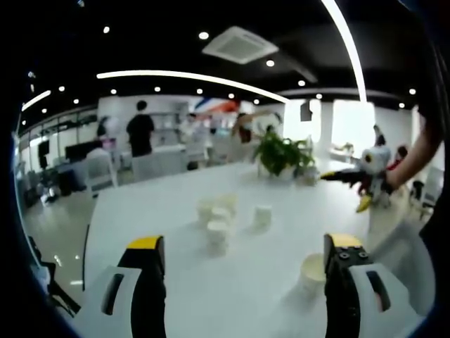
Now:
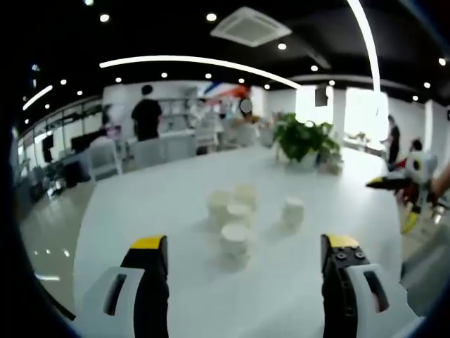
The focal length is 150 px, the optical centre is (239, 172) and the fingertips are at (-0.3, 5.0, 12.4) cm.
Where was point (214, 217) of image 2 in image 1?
[202, 219]
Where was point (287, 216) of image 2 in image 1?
[259, 218]
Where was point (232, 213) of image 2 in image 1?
[216, 213]
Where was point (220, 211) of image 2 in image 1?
[207, 213]
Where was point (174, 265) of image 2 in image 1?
[170, 263]
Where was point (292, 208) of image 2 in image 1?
[262, 212]
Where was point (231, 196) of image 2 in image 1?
[216, 202]
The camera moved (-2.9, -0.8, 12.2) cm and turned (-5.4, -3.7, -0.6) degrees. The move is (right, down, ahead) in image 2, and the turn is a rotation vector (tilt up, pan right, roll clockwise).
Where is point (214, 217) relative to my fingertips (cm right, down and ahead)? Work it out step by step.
In image 1: (202, 219)
Lens distortion: small
Corrected for the turn = (202, 219) rotated by (5.4, 3.7, 0.6) degrees = (212, 203)
Parallax in y = 203 − 217 = -14 px
Pixels from centre = 203 − 172 = 31 px
Depth = (focal length × move down − pixels from centre × move ahead) ÷ parallax = (150 × (-0.8) − 31 × 12.2) ÷ (-14) = (-120 − 378.2) ÷ (-14) = -498.2 ÷ (-14) = 35.6 cm
Right of the camera ≈ -6.2 cm
Down from the camera ≈ 11.1 cm
From the fingertips = (right, down, depth) − fingertips = (-6.2, 11.1, 35.6) − (-0.3, 5.0, 12.4) = (-5.9, 6.1, 23.2) cm
Is that point where the fingertips would close? no
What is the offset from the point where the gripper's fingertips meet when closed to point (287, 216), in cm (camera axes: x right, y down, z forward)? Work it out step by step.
In image 1: (259, 218)
Lens distortion: too large to triangulate
Depth ≈ 34.6 cm
Right of the camera ≈ 11.8 cm
Down from the camera ≈ 10.8 cm
From the fingertips = (right, down, depth) − fingertips = (11.8, 10.8, 34.6) − (-0.3, 5.0, 12.4) = (12.1, 5.8, 22.2) cm
Is that point where the fingertips would close? no
